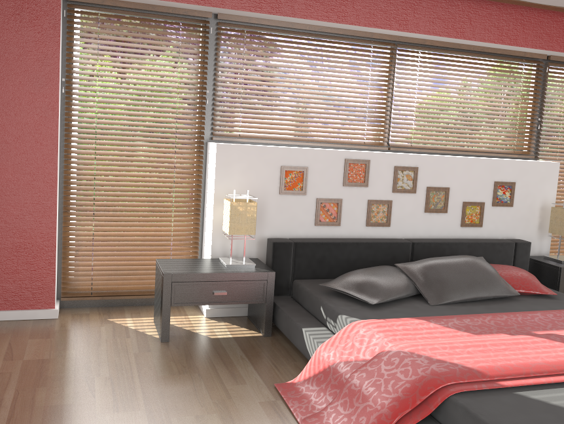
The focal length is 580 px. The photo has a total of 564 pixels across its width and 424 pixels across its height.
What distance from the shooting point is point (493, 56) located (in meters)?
4.80

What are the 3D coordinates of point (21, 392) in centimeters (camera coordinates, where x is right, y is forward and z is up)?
(-123, 275, -85)

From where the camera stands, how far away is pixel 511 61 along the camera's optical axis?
4935mm

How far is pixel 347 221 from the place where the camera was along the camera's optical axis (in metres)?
4.28

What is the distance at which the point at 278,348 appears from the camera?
3527 millimetres

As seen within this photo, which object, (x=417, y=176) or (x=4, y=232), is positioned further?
(x=417, y=176)

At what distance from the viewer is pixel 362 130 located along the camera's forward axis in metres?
4.51

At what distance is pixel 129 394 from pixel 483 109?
12.0 ft

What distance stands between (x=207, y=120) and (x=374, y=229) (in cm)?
148

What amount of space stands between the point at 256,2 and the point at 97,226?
1879mm

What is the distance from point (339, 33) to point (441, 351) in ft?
8.54

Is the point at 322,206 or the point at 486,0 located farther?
the point at 486,0

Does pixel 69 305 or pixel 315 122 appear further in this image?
pixel 315 122

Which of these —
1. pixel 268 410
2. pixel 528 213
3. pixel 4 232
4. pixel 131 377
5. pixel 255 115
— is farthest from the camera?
pixel 528 213

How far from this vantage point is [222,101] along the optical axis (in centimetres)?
420

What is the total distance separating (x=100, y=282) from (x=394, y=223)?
2.19 meters

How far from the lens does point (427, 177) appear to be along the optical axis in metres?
4.45

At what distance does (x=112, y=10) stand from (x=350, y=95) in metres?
1.83

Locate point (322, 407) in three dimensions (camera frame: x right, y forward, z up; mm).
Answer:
(188, 2694, -898)

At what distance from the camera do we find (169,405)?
2.72m

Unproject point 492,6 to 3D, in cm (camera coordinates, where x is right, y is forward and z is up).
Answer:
(164, 452, 161)

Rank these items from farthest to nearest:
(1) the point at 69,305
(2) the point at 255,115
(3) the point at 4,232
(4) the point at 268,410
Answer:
(2) the point at 255,115 > (1) the point at 69,305 > (3) the point at 4,232 > (4) the point at 268,410

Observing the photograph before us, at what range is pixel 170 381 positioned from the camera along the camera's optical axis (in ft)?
9.75
